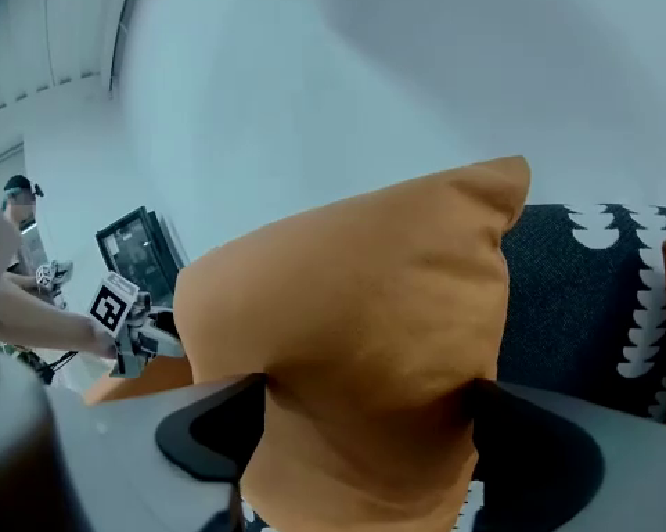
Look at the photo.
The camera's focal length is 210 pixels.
Compute the depth of the pillow seen at (370, 308) in camera coordinates.
around 0.075 meters

How far is the surface at (421, 432) from where the picture was taken?
around 0.077 meters

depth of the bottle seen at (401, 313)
I don't see the bottle anywhere in the frame.

